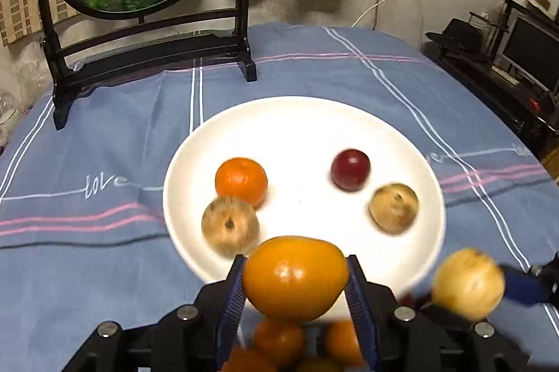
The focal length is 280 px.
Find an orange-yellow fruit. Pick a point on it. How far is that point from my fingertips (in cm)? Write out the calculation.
Where the fingertips would meet: at (294, 262), depth: about 13.1 cm
Orange-yellow fruit: at (295, 277), depth: about 9.3 cm
Forward = object depth - fingertip depth = 9.3 - 13.1 = -3.8 cm
Right of the fingertips: about 0.1 cm
Down from the fingertips: about -0.4 cm
Straight-line distance = sqrt(forward^2 + right^2 + down^2) = sqrt((-3.8)^2 + 0.1^2 + (-0.4)^2) = 3.8 cm
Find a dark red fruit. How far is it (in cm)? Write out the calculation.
Position in the image: (350, 170)
Edges: (340, 189), (359, 150)
Size in the image = sqrt((359 - 340)^2 + (189 - 150)^2) = 43 px
True size: about 4.1 cm
Depth = focal length * true size / size in the image = 280 * 4.1 / 43 = 26.7 cm
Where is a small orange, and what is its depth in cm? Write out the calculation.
Position in the image: (241, 181)
Edges: (217, 170), (267, 189)
Size in the image = sqrt((267 - 217)^2 + (189 - 170)^2) = 53 px
True size: about 4.5 cm
Depth = focal length * true size / size in the image = 280 * 4.5 / 53 = 23.8 cm
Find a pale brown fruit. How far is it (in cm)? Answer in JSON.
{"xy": [230, 225], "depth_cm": 19.6}
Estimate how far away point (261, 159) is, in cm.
28.4
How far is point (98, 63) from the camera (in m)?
0.346
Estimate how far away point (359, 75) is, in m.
0.433
